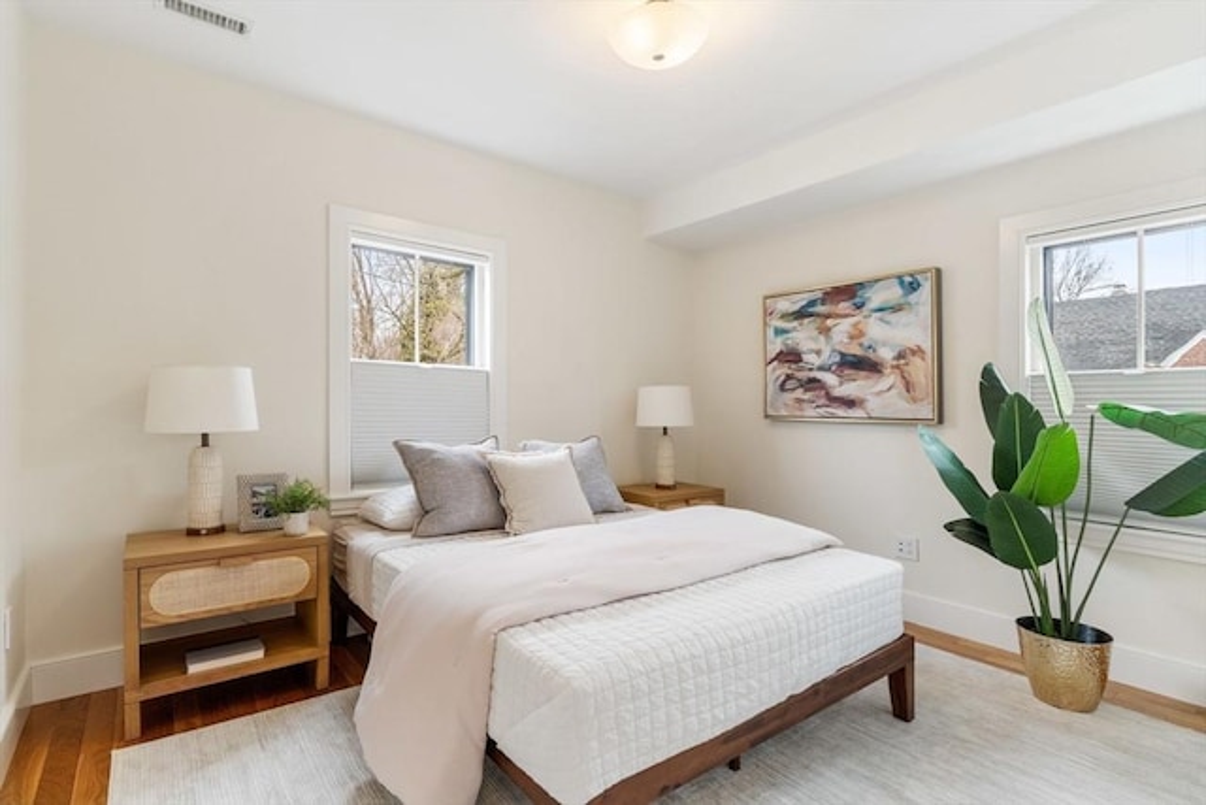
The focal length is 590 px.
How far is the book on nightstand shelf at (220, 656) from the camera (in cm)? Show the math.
Opposite edges: (185, 664), (265, 647)
Real size: about 31.4 cm
Size in pixels = sqrt((265 - 185)^2 + (664 - 647)^2) = 82 px
Distance from the camera = focal length * real size / size in pixels = 590 * 31.4 / 82 = 225.9 cm
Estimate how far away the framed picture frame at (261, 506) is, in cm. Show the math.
Opposite edges: (261, 473), (261, 531)
Real size: about 24.9 cm
Size in pixels = 531 - 473 = 58 px
Distance from the camera = focal length * real size / size in pixels = 590 * 24.9 / 58 = 253.3 cm
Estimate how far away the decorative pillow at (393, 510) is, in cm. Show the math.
Opposite edges: (358, 510), (421, 510)
Real size: about 28.7 cm
Size in pixels = 421 - 358 = 63 px
Distance from the camera = focal length * real size / size in pixels = 590 * 28.7 / 63 = 268.8 cm
